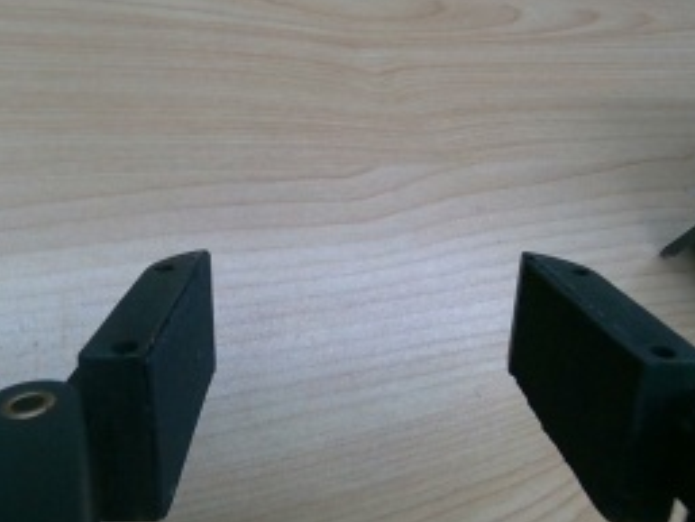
the spot at column 315, row 31 camera depth: 24.1 centimeters
the spot at column 674, row 425 vs the spot at column 288, row 131 nearer: the spot at column 674, row 425
greater camera distance (the spot at column 601, row 104, the spot at column 434, row 469): the spot at column 601, row 104
estimated depth of the spot at column 98, row 223: 16.9 centimeters
straight-line distance the spot at column 315, row 31 to the spot at column 674, row 425: 21.0 centimeters
the spot at column 612, row 485 z-depth: 7.7 centimeters
real distance the spot at column 288, row 131 to the spot at column 98, row 223: 7.4 centimeters
